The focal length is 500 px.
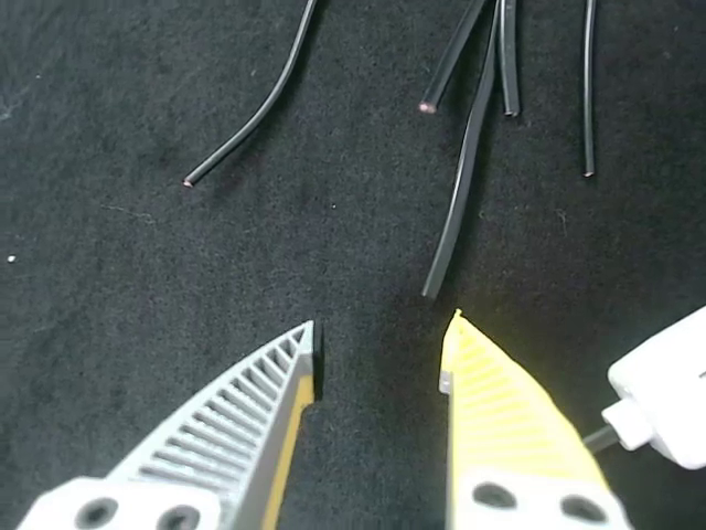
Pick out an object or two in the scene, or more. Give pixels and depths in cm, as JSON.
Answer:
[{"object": "white outlet socket", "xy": [673, 393], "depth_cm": 12.8}]

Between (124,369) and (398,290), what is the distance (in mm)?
92

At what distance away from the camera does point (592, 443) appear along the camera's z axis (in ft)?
0.464

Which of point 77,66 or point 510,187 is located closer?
point 510,187

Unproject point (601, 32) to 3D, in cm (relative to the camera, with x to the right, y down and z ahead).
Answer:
(7.9, -6.9, 15.4)

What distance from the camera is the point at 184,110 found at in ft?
0.549

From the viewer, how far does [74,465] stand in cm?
16.1

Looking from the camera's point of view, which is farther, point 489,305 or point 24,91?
point 24,91

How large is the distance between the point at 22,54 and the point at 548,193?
0.184 meters

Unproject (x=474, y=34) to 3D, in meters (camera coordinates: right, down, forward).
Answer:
(0.042, -0.070, 0.158)

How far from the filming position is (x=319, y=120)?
0.162 metres

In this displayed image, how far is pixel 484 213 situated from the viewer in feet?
0.502

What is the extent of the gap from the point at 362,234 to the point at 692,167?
0.324 ft

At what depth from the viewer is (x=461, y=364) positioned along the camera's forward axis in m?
0.113

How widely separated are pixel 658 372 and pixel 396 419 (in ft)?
0.233

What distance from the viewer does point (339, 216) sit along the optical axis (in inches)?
6.22

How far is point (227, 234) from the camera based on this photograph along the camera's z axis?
0.531ft
